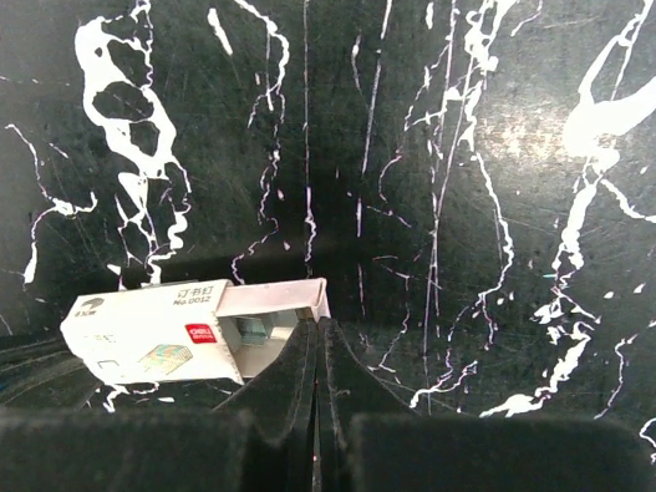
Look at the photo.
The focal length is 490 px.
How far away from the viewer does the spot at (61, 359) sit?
It's about 15.3 cm away.
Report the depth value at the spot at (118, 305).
About 15.2 cm from the camera.
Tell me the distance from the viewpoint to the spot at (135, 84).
Estimated at 13.5 cm.
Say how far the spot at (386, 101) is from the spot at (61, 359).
I'd say 12.7 cm.
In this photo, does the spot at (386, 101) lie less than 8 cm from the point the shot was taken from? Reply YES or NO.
NO
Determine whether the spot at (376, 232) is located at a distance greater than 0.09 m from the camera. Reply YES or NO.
YES
